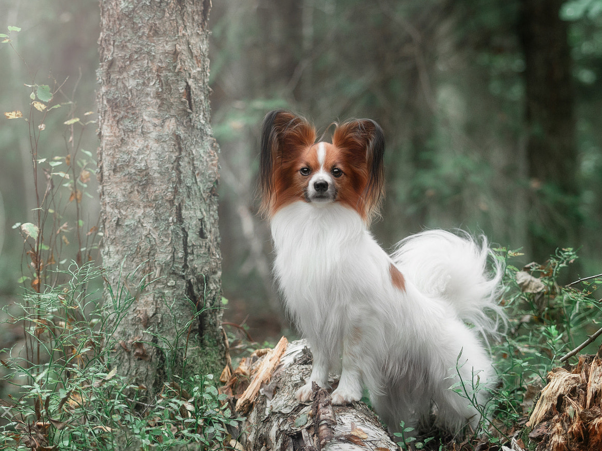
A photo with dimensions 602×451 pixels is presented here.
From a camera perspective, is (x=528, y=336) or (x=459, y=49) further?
(x=459, y=49)

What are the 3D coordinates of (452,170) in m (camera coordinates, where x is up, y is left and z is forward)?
(0.66, -1.81, 6.24)

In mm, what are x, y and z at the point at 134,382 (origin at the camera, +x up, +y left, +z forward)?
(-929, 984, 3110)

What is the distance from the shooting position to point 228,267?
8.56 metres

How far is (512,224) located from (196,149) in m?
4.26

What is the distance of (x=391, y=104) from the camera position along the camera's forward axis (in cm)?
688

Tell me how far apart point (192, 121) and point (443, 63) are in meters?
5.70

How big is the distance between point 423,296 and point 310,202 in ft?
3.56

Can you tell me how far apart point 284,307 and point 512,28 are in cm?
586

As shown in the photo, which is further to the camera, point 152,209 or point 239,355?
point 239,355

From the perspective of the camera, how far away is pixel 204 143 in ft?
10.8

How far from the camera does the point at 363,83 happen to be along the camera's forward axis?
267 inches

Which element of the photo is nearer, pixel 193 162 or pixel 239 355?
pixel 193 162

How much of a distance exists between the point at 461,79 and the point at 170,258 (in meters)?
9.70

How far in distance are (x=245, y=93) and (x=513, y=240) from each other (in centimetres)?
439

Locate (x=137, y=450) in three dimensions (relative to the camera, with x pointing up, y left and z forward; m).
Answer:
(-1.03, 0.75, 2.41)

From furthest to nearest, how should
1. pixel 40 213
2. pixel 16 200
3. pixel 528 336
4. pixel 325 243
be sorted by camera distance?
pixel 16 200
pixel 528 336
pixel 40 213
pixel 325 243

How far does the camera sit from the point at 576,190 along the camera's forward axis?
6688 millimetres

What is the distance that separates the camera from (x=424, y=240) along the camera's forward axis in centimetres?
366

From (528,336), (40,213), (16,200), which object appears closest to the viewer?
(40,213)

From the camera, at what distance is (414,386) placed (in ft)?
11.0

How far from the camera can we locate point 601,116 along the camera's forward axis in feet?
45.5

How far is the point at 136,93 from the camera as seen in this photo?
311 cm
